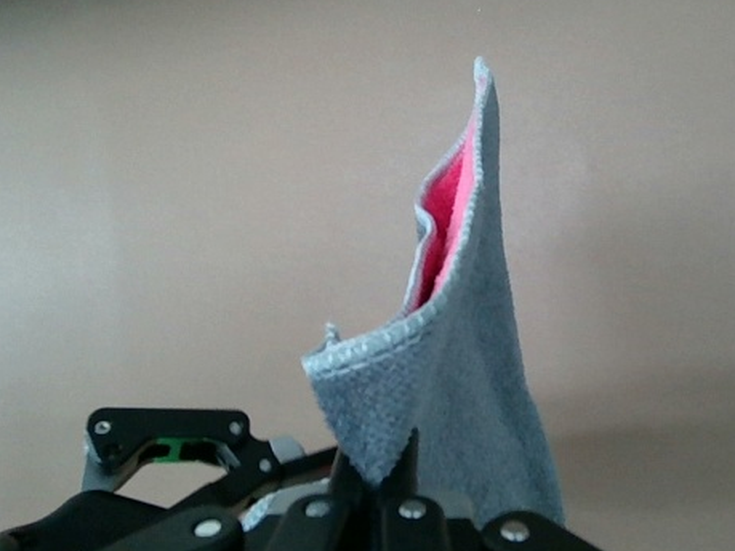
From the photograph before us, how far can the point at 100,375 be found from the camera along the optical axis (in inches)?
25.14

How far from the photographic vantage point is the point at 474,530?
0.390 feet

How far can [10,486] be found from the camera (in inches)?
27.17

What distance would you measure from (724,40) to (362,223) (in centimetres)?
30.4

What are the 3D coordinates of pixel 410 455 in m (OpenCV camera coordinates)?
(0.010, 0.042, 0.146)

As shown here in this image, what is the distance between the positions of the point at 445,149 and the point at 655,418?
0.256 metres

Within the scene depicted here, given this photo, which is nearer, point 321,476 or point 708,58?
point 321,476

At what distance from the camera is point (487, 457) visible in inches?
7.32

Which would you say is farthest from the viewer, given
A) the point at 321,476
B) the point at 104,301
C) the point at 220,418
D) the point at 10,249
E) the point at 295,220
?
the point at 10,249

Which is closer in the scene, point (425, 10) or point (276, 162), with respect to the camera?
point (425, 10)

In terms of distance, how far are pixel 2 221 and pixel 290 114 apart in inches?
14.20

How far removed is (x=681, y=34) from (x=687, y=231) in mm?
142

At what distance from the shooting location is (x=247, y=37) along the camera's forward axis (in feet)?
1.834

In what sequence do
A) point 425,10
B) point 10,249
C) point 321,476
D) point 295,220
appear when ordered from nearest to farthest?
point 321,476 < point 425,10 < point 295,220 < point 10,249

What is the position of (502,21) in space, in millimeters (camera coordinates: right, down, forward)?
(105, -199, 466)

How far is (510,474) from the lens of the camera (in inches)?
7.61

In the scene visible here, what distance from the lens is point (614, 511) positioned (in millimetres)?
446

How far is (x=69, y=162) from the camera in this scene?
2.129 feet

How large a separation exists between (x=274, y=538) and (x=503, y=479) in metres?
0.098

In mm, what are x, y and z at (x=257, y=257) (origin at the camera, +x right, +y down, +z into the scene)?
(-97, -17, 562)

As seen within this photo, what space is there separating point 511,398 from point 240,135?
43.9cm

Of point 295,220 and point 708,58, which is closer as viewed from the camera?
point 708,58

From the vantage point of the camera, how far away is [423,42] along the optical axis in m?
0.493
